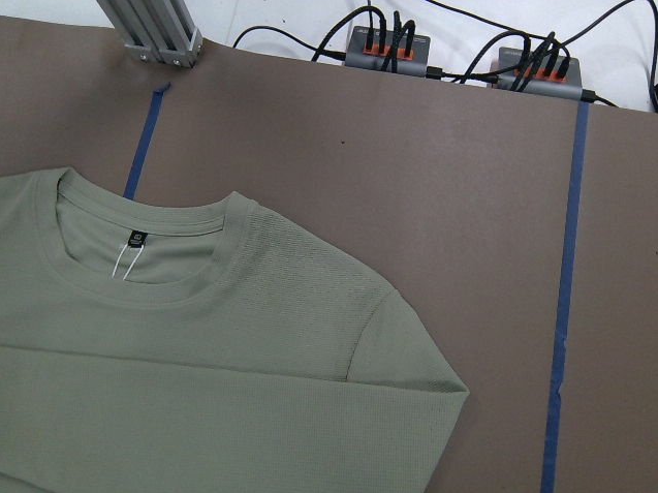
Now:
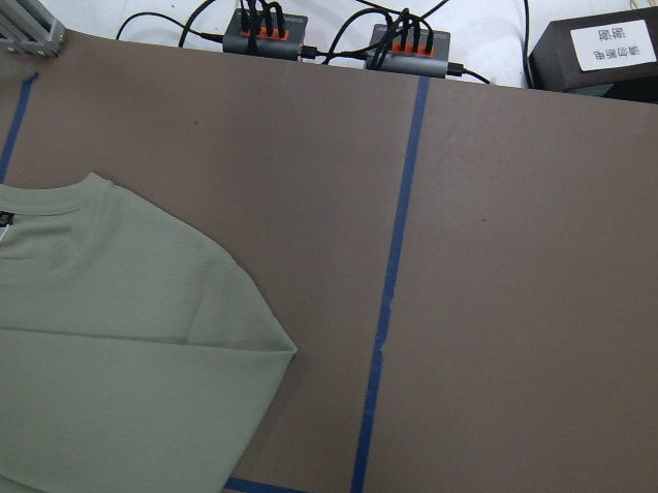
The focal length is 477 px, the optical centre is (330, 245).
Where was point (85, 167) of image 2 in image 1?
[224, 186]
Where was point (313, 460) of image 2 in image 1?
out of view
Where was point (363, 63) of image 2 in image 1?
[487, 86]
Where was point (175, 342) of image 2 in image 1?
[332, 379]
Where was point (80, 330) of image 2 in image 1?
[225, 363]
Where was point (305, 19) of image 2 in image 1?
[427, 39]
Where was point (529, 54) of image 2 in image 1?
[656, 83]
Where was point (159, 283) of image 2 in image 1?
[312, 313]
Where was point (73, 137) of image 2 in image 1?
[211, 153]
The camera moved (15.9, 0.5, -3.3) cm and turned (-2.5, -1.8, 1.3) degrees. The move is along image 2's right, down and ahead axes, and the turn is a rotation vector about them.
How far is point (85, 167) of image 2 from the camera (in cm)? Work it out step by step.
Match in image 1: (224, 186)
Lens distortion: small
Without the rotation = (224, 186) rotated by (2.5, 1.8, -1.3) degrees = (237, 167)
Parallax in x = 237 - 85 = 152 px
Pixels from centre = 237 - 330 = -93 px
Depth = (focal length * move right - pixels from centre * move ahead) / parallax = (477 * 15.9 - (-93) * (-3.3)) / 152 = (7584.3 - 306.9) / 152 = 7277.4 / 152 = 47.9 cm
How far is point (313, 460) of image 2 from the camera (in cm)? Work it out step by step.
Match in image 1: out of view, so can't triangulate
Depth: about 41.0 cm
